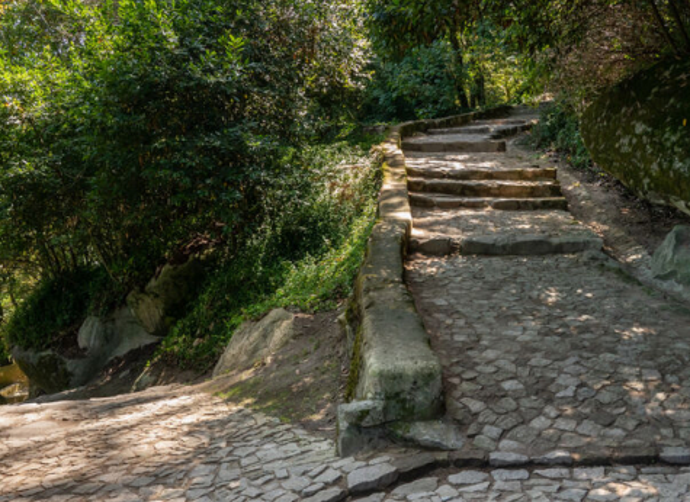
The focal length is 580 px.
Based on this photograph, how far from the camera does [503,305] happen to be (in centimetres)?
495

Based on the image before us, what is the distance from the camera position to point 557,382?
366 cm

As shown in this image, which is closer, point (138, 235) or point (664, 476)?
point (664, 476)

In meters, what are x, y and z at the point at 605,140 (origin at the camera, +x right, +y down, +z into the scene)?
(2.81, -1.20, 6.02)

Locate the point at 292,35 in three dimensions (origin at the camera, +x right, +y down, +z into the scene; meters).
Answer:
(-0.83, -3.45, 9.26)

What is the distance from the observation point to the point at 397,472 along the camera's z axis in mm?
3063

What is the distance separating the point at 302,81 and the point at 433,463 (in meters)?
7.45

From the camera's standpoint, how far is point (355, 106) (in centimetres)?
1588

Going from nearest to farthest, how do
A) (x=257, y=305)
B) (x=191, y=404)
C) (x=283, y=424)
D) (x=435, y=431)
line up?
(x=435, y=431), (x=283, y=424), (x=191, y=404), (x=257, y=305)

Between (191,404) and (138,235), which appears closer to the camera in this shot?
(191,404)

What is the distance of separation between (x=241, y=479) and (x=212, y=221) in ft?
19.7

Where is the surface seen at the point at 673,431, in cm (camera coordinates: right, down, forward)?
(182, 101, 307)

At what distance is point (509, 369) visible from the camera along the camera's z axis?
12.7ft

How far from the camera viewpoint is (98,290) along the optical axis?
11.0 m

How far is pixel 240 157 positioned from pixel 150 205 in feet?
5.12

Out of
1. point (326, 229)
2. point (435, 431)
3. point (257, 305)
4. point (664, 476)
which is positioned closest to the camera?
point (664, 476)

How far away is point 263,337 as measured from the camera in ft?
20.2

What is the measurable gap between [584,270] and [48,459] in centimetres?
485

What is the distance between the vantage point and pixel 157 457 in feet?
12.3

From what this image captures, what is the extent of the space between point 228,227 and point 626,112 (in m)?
5.14

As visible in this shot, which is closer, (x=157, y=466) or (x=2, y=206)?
(x=157, y=466)

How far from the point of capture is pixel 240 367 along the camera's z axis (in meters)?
6.04

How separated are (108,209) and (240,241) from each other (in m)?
2.01
